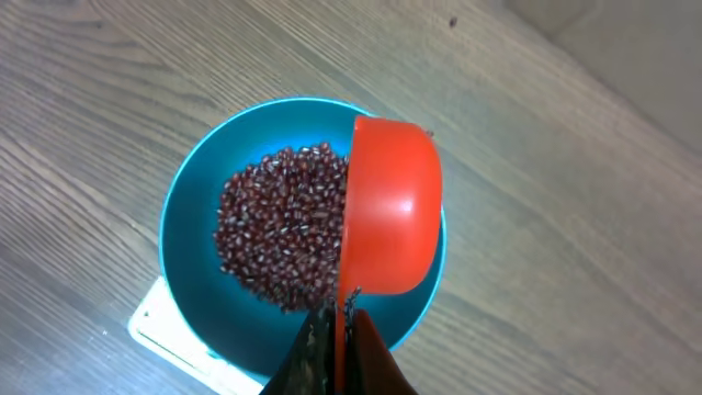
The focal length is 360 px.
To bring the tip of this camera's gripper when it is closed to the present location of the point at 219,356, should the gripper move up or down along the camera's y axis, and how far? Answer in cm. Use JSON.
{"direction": "down", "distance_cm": 5.4}

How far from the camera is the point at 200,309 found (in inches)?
8.29

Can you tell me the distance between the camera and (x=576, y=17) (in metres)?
0.354

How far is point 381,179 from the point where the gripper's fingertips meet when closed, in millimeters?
41

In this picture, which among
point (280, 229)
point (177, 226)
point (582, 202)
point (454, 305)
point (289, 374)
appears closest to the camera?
point (289, 374)

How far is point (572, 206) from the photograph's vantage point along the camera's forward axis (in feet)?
1.115

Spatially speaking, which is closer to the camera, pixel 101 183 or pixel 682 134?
pixel 101 183

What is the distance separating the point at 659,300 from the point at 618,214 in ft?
0.302

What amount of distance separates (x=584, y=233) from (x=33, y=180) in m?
0.486

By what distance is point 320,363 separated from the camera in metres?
0.065

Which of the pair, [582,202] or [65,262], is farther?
[582,202]

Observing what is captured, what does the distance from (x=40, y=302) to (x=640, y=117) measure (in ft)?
1.865

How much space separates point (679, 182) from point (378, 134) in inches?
16.06

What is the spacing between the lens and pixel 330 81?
0.321m

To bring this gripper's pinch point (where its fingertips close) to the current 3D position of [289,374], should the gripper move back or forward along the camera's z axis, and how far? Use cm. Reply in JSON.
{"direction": "back", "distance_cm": 3.4}

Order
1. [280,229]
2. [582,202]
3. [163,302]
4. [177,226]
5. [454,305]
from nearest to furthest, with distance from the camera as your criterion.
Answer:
[177,226] < [280,229] < [163,302] < [454,305] < [582,202]

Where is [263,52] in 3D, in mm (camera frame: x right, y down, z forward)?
(-75, -128, 316)

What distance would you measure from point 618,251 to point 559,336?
0.332 ft

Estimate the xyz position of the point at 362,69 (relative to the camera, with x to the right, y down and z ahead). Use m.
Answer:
(0.013, -0.116, 0.325)

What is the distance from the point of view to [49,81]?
292mm

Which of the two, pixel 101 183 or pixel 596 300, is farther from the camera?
pixel 596 300

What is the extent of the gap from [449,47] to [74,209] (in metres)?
0.357

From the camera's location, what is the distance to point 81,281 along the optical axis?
0.930ft

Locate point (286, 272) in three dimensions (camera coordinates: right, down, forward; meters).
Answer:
(-0.044, 0.055, 0.255)

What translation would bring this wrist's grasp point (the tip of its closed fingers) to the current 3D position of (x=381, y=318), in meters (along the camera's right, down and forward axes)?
(0.022, 0.047, 0.143)

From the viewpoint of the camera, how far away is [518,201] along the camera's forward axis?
13.13 inches

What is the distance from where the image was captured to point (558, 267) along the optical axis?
0.333 meters
